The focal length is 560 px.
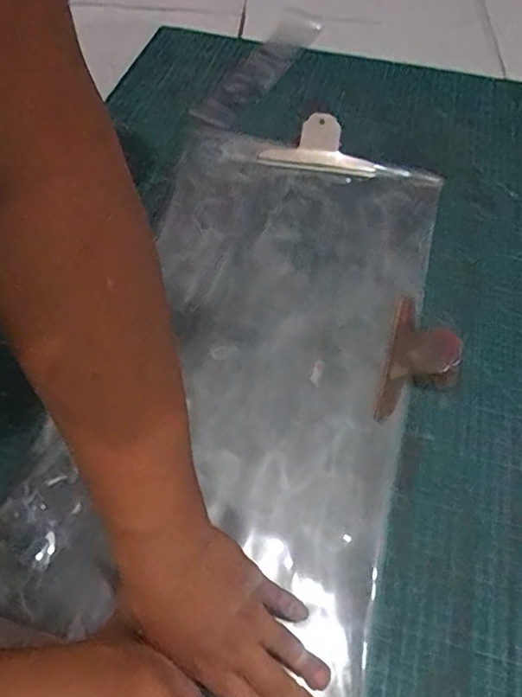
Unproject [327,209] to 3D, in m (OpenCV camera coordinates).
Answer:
(0.076, -0.159, 0.638)

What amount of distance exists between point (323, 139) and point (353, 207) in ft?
0.32

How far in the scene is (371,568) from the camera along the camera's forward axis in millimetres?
431

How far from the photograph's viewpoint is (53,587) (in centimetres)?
42.3

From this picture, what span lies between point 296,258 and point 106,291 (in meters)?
0.40

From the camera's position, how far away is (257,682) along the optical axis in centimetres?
35.1

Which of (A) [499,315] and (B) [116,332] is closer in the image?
(B) [116,332]

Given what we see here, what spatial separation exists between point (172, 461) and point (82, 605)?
19.8 cm

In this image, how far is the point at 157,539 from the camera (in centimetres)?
30.0

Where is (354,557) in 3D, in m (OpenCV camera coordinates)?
(0.074, 0.164, 0.437)

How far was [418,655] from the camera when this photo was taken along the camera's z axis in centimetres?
40.0

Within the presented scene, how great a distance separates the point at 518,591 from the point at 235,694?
22.7 cm

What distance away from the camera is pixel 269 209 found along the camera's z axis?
0.64 metres

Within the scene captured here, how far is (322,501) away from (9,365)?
0.29 meters

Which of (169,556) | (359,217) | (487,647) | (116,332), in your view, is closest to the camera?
(116,332)

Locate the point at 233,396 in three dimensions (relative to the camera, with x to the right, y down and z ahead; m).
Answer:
(-0.024, 0.043, 0.496)

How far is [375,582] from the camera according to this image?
42.8cm

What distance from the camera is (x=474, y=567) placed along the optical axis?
432 mm

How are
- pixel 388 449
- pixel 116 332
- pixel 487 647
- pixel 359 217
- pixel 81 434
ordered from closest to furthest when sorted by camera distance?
pixel 116 332 < pixel 81 434 < pixel 487 647 < pixel 388 449 < pixel 359 217

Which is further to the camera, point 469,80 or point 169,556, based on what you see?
point 469,80

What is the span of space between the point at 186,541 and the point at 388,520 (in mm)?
204

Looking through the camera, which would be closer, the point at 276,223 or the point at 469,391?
the point at 469,391

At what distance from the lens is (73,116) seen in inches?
8.49
